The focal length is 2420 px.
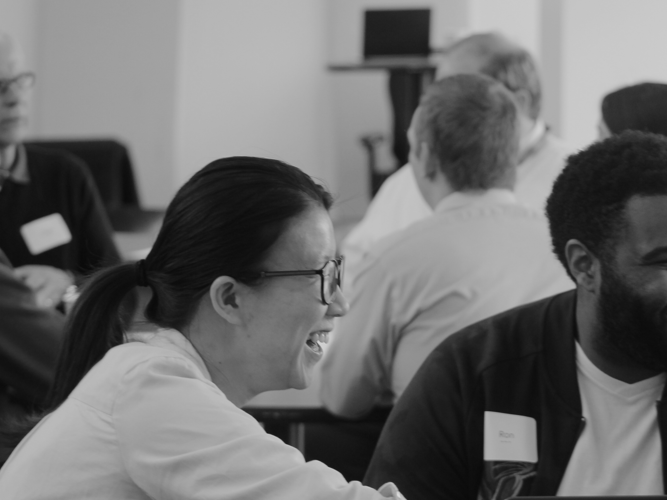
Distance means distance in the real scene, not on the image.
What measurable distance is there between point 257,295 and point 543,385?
0.75 meters

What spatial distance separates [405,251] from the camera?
16.4 ft

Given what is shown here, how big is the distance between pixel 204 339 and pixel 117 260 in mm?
3260

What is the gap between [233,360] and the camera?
2612 mm

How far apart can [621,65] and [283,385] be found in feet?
31.8

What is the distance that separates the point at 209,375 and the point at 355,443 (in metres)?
2.99

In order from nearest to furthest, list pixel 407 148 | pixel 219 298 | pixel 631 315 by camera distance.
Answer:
pixel 219 298 → pixel 631 315 → pixel 407 148

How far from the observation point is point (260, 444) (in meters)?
2.25

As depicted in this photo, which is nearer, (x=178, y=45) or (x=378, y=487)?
(x=378, y=487)

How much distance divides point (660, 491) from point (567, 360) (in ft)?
0.75

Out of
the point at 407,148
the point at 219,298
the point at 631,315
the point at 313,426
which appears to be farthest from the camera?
the point at 407,148

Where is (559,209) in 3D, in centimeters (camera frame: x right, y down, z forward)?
(32, -6, 345)

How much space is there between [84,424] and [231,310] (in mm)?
259

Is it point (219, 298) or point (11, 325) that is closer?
point (219, 298)

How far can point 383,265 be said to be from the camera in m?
5.01

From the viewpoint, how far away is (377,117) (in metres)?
22.7

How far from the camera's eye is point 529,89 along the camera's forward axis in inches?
290

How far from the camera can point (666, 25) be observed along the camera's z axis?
39.0ft

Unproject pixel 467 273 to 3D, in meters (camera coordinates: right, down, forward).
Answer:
(0.28, 0.05, 4.98)

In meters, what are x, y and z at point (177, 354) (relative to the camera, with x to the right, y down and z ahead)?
(-0.16, 0.11, 2.48)

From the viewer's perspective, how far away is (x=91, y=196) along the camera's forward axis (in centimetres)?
687

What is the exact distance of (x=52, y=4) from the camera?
20085 millimetres

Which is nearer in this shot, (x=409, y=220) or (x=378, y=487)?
(x=378, y=487)
